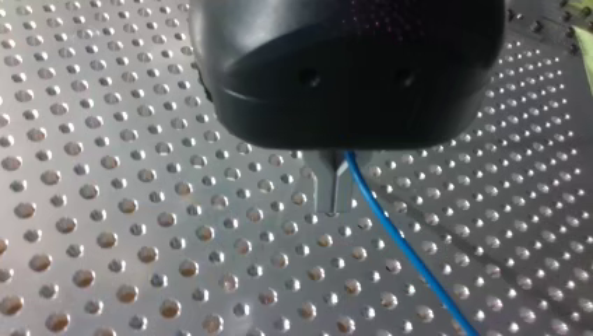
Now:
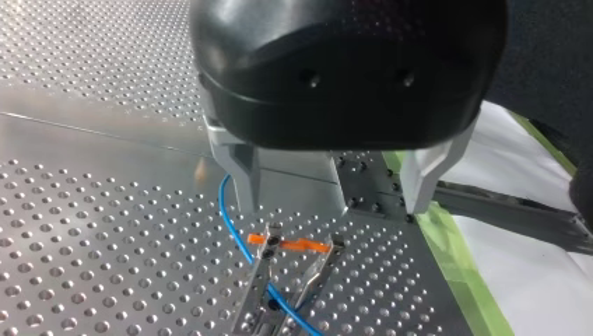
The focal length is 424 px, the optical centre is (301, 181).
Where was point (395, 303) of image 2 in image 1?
[528, 115]
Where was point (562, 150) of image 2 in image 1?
out of view
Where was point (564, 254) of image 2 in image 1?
out of view
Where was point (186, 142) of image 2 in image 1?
out of view
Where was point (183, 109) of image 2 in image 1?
out of view
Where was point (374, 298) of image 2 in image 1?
[504, 105]
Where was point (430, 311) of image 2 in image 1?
[568, 134]
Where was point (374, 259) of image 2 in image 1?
[516, 73]
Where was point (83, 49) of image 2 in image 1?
out of view
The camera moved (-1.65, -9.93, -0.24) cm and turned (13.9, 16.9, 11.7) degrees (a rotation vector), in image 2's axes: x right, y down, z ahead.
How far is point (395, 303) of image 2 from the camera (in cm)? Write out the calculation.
Same point in image 1: (528, 115)
Lens distortion: small
Corrected for the turn = (528, 115) rotated by (-13.9, -16.9, -11.7) degrees = (378, 192)
Disparity in y = 192 − 303 = -111 px
Pixels from centre = 192 − 181 = 11 px
Depth = (focal length × move down − pixels from centre × move ahead) ÷ disparity = (424 × (-9.93) − 11 × (-0.24)) ÷ (-111) = (-4210.32 − (-2.64)) ÷ (-111) = -4207.68 ÷ (-111) = 37.9 cm
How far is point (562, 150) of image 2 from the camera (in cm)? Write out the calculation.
Same point in image 1: out of view, so can't triangulate
Depth by eye ≈ 89.8 cm
